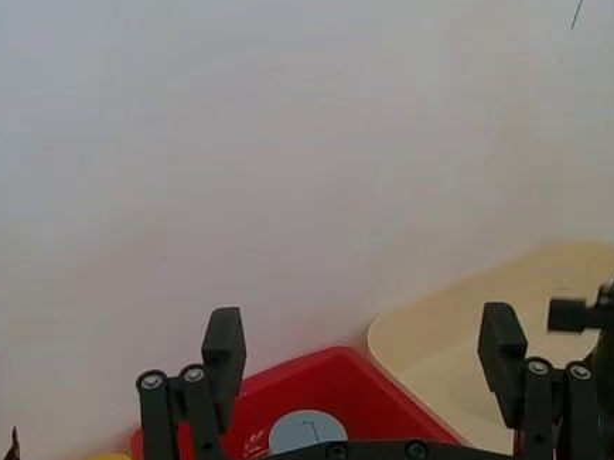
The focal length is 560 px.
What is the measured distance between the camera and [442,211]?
483 mm

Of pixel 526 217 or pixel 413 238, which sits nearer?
pixel 413 238

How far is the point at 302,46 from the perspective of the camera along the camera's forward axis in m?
0.339

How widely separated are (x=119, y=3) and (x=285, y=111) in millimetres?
111

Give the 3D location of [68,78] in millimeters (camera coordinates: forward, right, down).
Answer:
(275, -112, -71)

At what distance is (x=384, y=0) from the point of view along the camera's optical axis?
1.175ft

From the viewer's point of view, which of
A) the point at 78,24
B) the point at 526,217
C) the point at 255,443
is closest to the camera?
the point at 78,24

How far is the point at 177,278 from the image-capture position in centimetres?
35.2

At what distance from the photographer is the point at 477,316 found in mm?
569

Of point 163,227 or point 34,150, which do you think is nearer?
point 34,150

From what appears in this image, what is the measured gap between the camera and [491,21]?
41.9 centimetres

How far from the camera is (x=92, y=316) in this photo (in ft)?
1.076

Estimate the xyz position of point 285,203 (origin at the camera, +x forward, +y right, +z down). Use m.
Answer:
(0.379, -0.014, -0.018)

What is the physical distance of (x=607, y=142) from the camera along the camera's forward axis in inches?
23.57

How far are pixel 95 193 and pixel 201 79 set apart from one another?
3.26 inches

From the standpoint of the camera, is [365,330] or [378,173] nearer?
[378,173]

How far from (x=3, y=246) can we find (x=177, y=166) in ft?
0.319

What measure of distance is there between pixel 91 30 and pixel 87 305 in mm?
147

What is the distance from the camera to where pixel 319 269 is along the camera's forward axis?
1.391 ft

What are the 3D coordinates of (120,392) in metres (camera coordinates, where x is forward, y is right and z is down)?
(0.359, -0.119, 0.105)

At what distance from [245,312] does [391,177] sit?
0.150 metres

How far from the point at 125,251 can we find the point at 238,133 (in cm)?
9.4

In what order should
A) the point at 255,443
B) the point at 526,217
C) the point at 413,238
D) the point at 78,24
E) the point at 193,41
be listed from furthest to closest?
the point at 526,217
the point at 413,238
the point at 255,443
the point at 193,41
the point at 78,24
